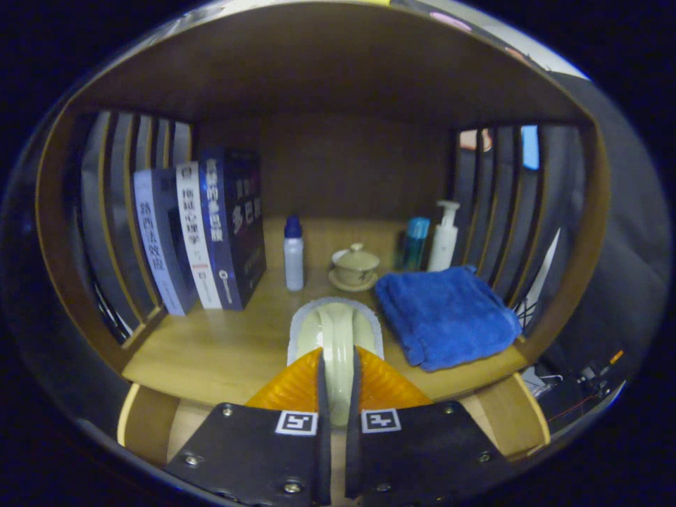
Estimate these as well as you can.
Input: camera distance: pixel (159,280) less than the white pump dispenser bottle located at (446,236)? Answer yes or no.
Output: Yes
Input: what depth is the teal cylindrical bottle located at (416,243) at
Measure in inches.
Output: Close to 15.8 inches.
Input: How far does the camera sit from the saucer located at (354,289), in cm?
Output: It's 38.6 centimeters away.
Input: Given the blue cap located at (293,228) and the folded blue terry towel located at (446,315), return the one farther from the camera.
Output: The blue cap, it's more distant.
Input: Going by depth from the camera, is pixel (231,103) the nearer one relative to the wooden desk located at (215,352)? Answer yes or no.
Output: No
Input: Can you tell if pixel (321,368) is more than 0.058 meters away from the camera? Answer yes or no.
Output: Yes
